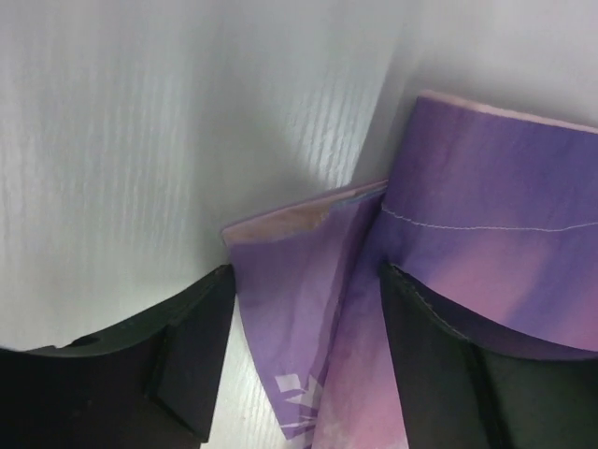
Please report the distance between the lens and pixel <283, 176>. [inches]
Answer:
5.2 inches.
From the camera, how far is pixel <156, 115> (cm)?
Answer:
11.3 centimeters.
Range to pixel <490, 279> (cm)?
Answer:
16.7 centimeters.
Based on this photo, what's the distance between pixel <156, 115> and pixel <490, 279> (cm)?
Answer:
15.4 centimeters.
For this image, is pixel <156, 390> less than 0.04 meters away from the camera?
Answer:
No.
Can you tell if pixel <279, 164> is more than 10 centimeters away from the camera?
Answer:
Yes.
